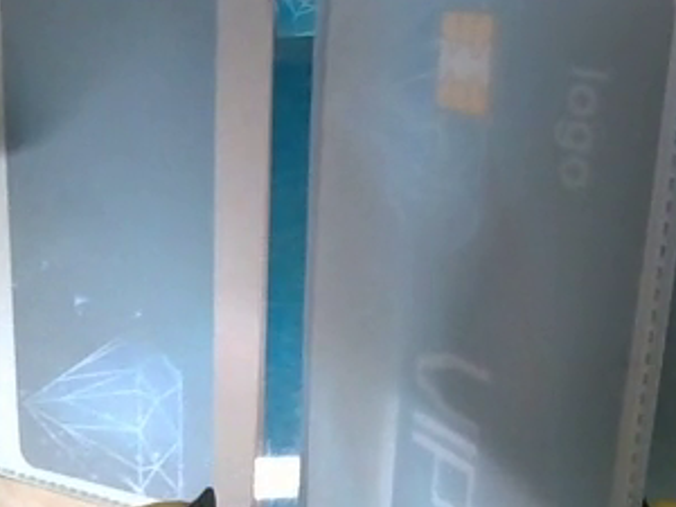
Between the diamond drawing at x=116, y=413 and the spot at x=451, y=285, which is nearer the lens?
It's the spot at x=451, y=285.
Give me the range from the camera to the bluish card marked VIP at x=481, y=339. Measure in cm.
Looks like 10.2 cm.
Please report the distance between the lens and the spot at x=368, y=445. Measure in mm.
Roughly 120 mm.
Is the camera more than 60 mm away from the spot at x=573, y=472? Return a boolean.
true
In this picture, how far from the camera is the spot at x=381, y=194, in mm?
Roughly 108 mm from the viewpoint.
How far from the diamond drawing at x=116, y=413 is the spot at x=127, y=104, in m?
It comes to 0.052 m.
